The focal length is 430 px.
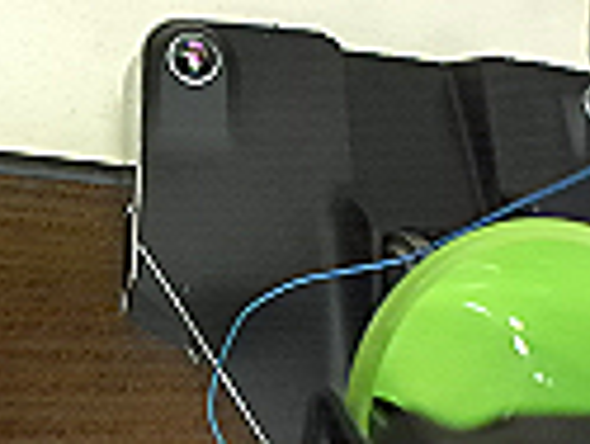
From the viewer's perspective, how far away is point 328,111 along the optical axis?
0.47 meters

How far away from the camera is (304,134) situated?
46.1 centimetres

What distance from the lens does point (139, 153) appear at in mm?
411

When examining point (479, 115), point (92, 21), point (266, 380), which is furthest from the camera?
point (92, 21)

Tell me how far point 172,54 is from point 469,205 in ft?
1.29

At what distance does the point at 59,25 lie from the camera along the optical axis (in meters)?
0.68

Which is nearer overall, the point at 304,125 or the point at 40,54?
the point at 304,125

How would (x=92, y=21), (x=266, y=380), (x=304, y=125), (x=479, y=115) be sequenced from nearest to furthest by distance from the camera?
(x=266, y=380) < (x=304, y=125) < (x=479, y=115) < (x=92, y=21)

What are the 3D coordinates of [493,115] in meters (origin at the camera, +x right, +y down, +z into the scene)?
(0.249, -0.134, 0.557)

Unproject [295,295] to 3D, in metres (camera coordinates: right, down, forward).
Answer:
(-0.001, 0.070, 0.412)

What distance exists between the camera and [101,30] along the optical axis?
0.70 m

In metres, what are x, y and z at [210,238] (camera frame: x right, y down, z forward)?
(-0.082, 0.016, 0.408)

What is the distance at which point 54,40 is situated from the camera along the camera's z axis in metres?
0.68

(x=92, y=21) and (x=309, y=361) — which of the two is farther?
(x=92, y=21)

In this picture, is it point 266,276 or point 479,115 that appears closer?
point 266,276

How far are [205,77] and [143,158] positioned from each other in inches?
4.19

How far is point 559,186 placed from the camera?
286mm

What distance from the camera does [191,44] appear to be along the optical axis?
1.442 ft

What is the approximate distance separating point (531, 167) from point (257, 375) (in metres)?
0.43

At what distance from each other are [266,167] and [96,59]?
1.469ft

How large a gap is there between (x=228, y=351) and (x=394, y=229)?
0.771 ft

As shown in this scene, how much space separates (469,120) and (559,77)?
0.14 meters

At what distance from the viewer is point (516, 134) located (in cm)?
56.2
